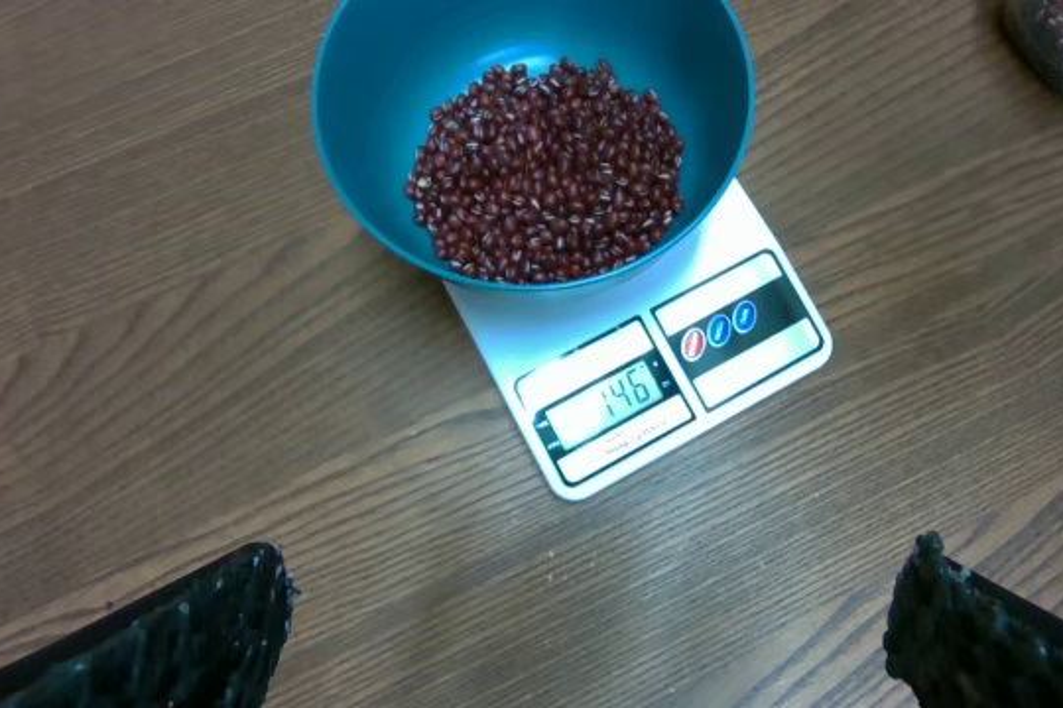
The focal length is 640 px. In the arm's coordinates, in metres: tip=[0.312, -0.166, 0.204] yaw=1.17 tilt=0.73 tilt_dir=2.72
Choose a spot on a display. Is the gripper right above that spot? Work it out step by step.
Display: pixel (623, 394)
Spot straight below the gripper: (587, 550)
Error right in the picture ≈ 0.016 m
Error up in the picture ≈ 0.071 m
Picture right, in the arm's axes = (cos(yaw), sin(yaw)) = (cos(1.17), sin(1.17)) = (0.390, 0.921)
Picture up, in the arm's axes = (-sin(yaw), cos(yaw)) = (-0.921, 0.390)
Move = error right × picture right + error up × picture up = 0.016 × (0.390, 0.921) + 0.071 × (-0.921, 0.390) = (-0.059, 0.042) m
Goal = tip + move = (0.312, -0.166) + (-0.059, 0.042) = (0.253, -0.124) m
Distance to move = √((-0.059)² + 0.042²) = 0.072 m
Lined up (within 0.02 m)? 0.072 ≥ 0.02, so no
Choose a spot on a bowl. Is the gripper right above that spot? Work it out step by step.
Bowl: pixel (408, 50)
Spot straight below the gripper: (587, 550)
Error right in the picture ≈ -0.083 m
Error up in the picture ≈ 0.213 m
Picture right, in the arm's axes = (cos(yaw), sin(yaw)) = (cos(1.17), sin(1.17)) = (0.390, 0.921)
Picture up, in the arm's axes = (-sin(yaw), cos(yaw)) = (-0.921, 0.390)
Move = error right × picture right + error up × picture up = -0.083 × (0.390, 0.921) + 0.213 × (-0.921, 0.390) = (-0.229, 0.007) m
Goal = tip + move = (0.312, -0.166) + (-0.229, 0.007) = (0.083, -0.159) m
Distance to move = √((-0.229)² + 0.007²) = 0.229 m
Lined up (within 0.02 m)? 0.229 ≥ 0.02, so no
